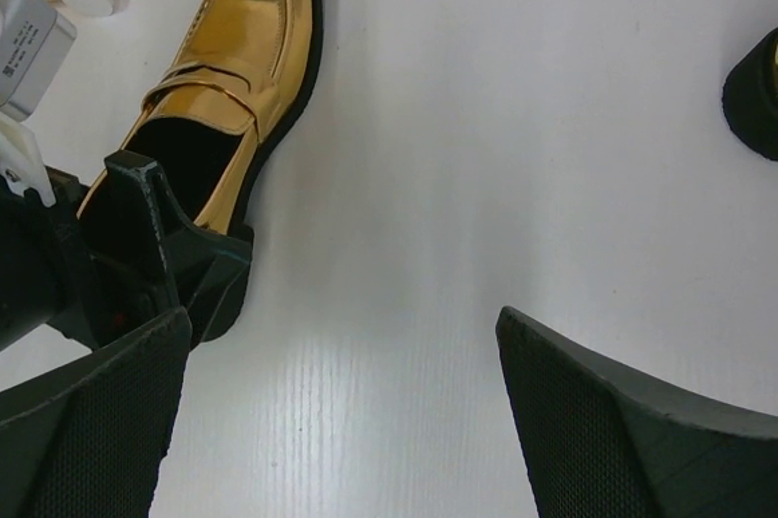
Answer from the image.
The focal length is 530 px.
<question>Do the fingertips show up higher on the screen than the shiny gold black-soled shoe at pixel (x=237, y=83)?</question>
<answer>no</answer>
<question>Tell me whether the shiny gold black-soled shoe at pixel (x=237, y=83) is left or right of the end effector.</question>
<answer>left</answer>
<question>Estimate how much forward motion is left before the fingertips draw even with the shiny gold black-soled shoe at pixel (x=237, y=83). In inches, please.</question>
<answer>7 inches</answer>
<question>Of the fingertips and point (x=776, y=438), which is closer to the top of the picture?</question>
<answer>the fingertips</answer>
